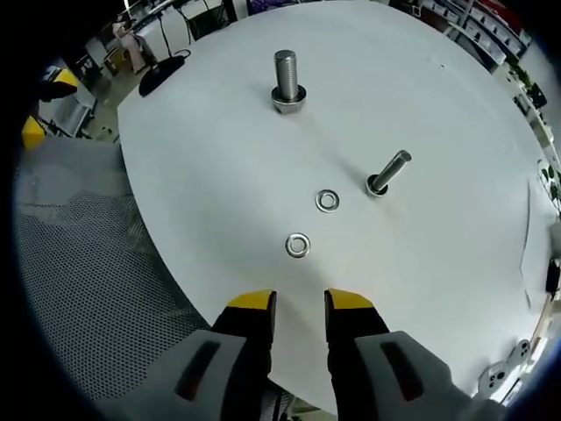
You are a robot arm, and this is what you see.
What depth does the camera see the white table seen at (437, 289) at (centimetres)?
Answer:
Around 12.5 centimetres.
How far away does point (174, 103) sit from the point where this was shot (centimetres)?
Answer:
Around 20.0 centimetres.
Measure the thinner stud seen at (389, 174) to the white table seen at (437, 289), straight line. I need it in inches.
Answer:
Around 4.9 inches.
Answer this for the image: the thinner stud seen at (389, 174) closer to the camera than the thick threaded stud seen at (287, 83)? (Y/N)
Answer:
Y.
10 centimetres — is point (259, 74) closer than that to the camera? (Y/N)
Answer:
N.
